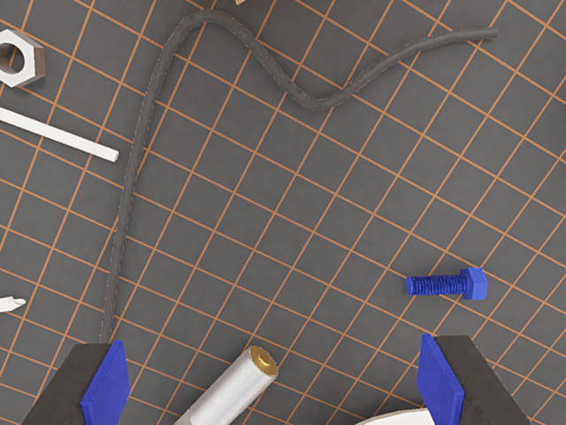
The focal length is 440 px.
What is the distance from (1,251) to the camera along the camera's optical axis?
0.21 m

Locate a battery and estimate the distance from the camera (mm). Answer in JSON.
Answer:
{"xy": [233, 390], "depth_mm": 223}

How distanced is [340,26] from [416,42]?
0.109 feet

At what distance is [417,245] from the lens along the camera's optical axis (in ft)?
0.74

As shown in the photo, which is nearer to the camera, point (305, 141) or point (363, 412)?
point (305, 141)

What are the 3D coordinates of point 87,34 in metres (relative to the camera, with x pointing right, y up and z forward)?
(-0.083, 0.075, 0.187)

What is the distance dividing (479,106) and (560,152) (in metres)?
0.05

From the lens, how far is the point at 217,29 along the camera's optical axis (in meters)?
0.19

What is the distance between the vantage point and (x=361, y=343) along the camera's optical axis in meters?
0.24

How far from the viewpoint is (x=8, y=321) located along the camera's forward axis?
0.23 metres

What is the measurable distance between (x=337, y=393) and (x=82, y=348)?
181 mm

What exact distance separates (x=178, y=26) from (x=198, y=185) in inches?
2.75

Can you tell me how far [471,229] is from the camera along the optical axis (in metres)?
0.22

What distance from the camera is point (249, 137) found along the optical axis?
0.20m

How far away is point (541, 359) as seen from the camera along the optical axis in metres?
0.25

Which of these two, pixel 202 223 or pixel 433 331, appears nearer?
pixel 202 223

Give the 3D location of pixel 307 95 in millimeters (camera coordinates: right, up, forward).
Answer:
(11, 53, 199)

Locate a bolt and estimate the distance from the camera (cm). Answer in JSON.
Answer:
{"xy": [450, 283], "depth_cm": 22.0}

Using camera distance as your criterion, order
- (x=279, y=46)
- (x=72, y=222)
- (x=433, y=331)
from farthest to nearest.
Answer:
(x=433, y=331) > (x=72, y=222) > (x=279, y=46)

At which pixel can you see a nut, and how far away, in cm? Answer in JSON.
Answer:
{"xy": [32, 58], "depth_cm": 17.9}
